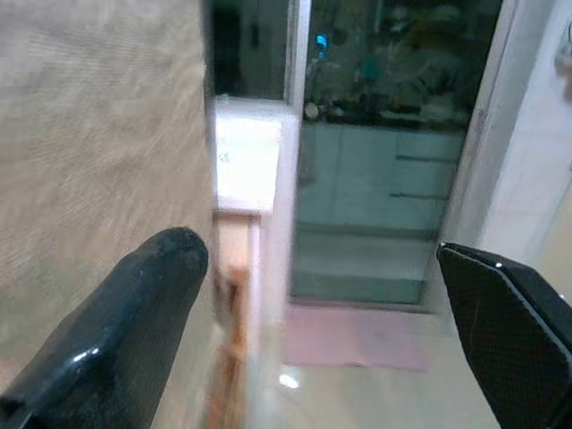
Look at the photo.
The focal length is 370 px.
Which has more distance from the camera: the spot at (93, 261) or the spot at (495, 79)? Reply in plain English.
As for the spot at (495, 79) and the spot at (93, 261), the farther away is the spot at (495, 79).
Need depth of the spot at (52, 82) from the camera. Answer in inches. Reply in plain English.
The depth of the spot at (52, 82) is 5.8 in.
Tell me how far into the scene the spot at (13, 134) sits, measured from the camera. Answer in inches. Reply in plain English.
From the lens, the spot at (13, 134) is about 5.1 in away.
Quick check: how far is the spot at (239, 232) from the spot at (201, 158) (inches)? Reply in plain English.
The real-world distance between the spot at (239, 232) and the spot at (201, 158) is approximately 14.1 in.
Find the distance between the spot at (158, 219) and the camera. Answer in inches. Reply in plain English.
The photo places the spot at (158, 219) at a depth of 10.2 in.
